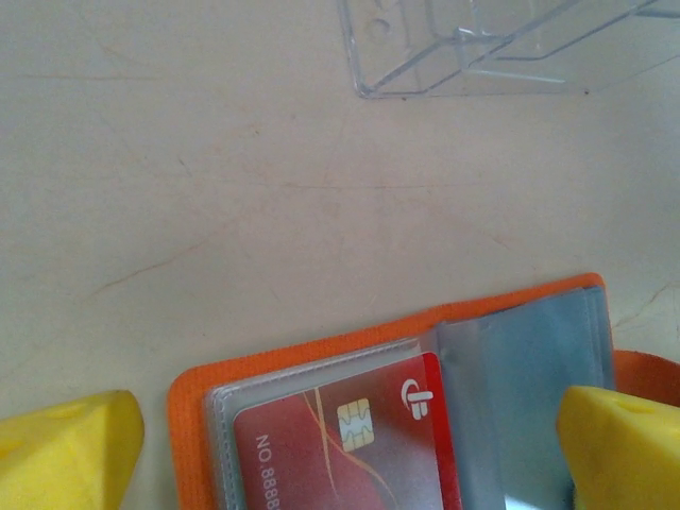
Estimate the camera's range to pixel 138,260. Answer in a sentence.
In camera coordinates, pixel 138,260 has a depth of 96 millimeters.
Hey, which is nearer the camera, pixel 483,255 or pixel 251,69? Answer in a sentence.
For pixel 483,255 versus pixel 251,69, closer to the camera is pixel 251,69.
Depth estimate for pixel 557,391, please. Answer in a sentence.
The distance between the lens and pixel 557,391 is 130 millimeters.
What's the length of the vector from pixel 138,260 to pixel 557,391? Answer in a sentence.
The actual distance between pixel 138,260 and pixel 557,391 is close to 127 millimeters.
